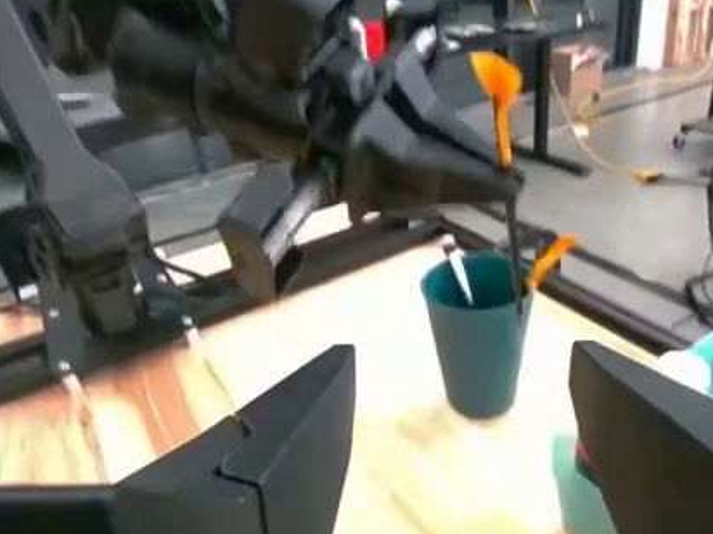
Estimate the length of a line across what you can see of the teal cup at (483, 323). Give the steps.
Real size: about 12.4 cm
Endpoints: (468, 254), (504, 412)
Apparent size = sqrt((504 - 468)^2 + (412 - 254)^2) = 162 px
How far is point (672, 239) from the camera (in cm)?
241.4
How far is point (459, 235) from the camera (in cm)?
67.2
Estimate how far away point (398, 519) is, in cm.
35.6
